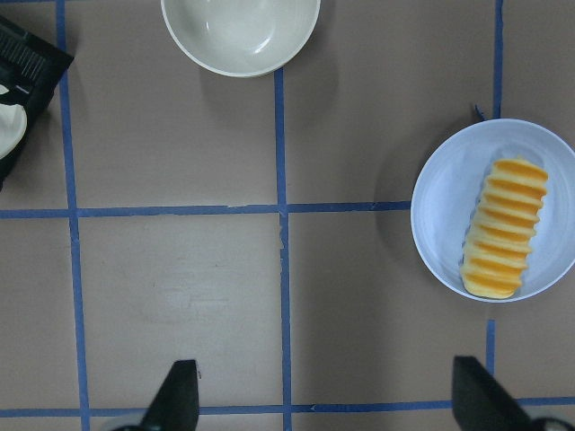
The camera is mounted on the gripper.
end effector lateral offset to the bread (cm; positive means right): 20.2
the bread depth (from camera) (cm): 43.7
